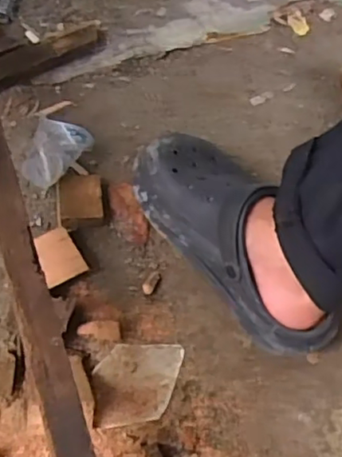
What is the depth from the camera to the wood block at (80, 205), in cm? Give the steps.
Opposite edges: (72, 173), (72, 230)
Physical size parallel to the image plane ≈ 6.5 cm
Size in pixels = 230 − 173 = 57 px
Focal length ≈ 600 px
Distance = focal length × physical size ÷ size in pixels = 600 × 6.5 ÷ 57 = 68.4 cm
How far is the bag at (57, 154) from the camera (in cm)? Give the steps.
Opposite edges: (69, 123), (43, 191)
Physical size parallel to the image plane ≈ 8.6 cm
Size in pixels = √((69 − 43)² + (191 − 123)²) = 73 px
Distance = focal length × physical size ÷ size in pixels = 600 × 8.6 ÷ 73 = 70.7 cm
